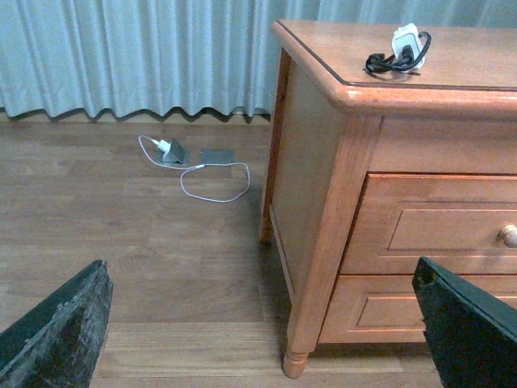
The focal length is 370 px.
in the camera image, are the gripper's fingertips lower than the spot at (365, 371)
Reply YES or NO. NO
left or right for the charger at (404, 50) right
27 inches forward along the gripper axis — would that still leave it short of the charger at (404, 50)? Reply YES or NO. NO
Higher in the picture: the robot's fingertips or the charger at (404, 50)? the charger at (404, 50)
